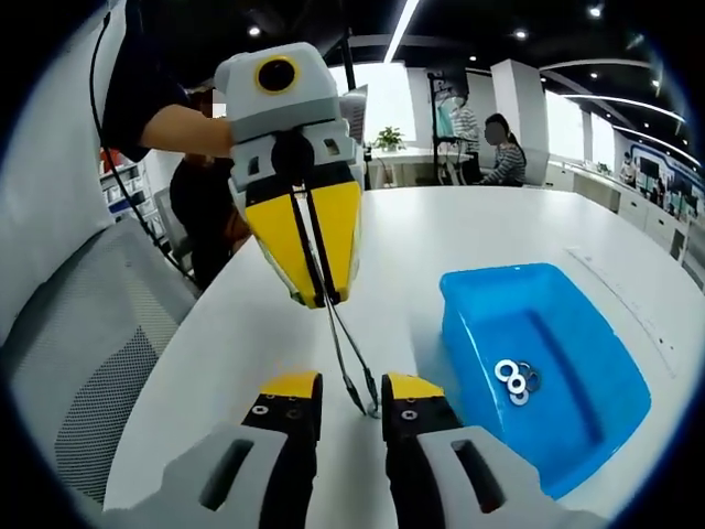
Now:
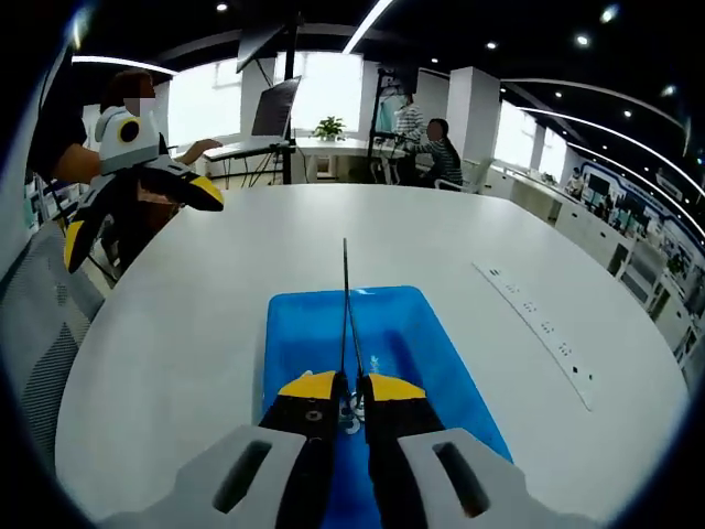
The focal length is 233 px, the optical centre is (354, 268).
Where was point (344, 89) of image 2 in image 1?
[394, 99]
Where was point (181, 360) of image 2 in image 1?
[319, 358]
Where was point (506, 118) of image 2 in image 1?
[552, 108]
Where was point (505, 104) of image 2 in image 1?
[548, 94]
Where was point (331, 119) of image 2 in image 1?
[389, 129]
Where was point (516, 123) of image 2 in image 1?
[562, 113]
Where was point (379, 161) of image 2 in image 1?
[444, 167]
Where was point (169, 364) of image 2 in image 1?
[302, 363]
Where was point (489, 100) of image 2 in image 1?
[533, 92]
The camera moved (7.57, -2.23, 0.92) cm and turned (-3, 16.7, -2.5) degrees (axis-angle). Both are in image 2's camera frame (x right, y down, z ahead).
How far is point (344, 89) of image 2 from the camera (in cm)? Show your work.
Match in image 1: (394, 99)
Lens distortion: too large to triangulate
Depth by eye: about 323.9 cm
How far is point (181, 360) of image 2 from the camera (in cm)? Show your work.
Match in image 1: (319, 358)
Lens distortion: too large to triangulate
Depth by eye: about 15.6 cm
